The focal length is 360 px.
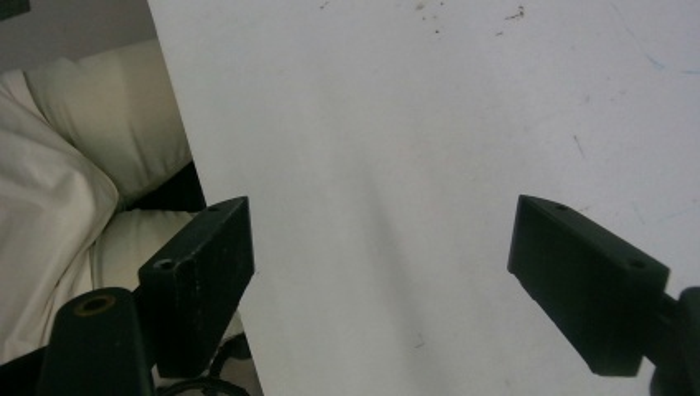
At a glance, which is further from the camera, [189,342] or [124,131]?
[124,131]

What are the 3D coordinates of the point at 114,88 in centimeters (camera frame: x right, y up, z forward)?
(-26.3, 12.3, 40.0)

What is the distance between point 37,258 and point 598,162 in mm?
460

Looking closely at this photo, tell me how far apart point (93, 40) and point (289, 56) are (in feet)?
3.46

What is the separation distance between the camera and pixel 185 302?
0.221ft

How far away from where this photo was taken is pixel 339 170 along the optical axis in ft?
0.78

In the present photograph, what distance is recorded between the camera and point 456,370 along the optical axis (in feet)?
0.69

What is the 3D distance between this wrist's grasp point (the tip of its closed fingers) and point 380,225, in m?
0.12

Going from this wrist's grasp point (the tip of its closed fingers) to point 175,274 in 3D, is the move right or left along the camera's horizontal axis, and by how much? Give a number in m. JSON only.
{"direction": "left", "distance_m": 0.040}

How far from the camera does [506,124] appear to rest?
0.23 m

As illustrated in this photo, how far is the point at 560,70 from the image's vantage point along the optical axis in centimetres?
23.3

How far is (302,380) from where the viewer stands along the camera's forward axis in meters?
0.22

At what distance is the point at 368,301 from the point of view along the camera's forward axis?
0.729 ft

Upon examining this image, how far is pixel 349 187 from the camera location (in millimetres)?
234

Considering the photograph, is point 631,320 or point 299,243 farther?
point 299,243

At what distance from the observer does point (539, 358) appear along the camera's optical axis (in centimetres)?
20.9

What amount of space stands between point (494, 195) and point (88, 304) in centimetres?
21.3

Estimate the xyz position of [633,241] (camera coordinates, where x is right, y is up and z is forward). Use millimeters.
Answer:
(171, -27, 214)

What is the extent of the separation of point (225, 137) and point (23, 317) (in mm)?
264

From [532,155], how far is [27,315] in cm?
43.7

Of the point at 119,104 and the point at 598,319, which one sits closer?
the point at 598,319

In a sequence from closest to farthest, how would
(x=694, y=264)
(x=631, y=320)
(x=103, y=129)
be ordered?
(x=631, y=320) → (x=694, y=264) → (x=103, y=129)

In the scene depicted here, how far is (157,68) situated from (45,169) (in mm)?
158

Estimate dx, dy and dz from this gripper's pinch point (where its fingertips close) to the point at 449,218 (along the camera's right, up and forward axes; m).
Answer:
(0.054, -0.007, 0.113)

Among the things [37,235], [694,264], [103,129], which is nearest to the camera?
[694,264]

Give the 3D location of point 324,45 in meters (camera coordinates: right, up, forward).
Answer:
(-0.018, 0.107, 0.250)

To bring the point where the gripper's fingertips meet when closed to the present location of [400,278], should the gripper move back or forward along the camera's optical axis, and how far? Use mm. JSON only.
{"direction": "forward", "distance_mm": 110}
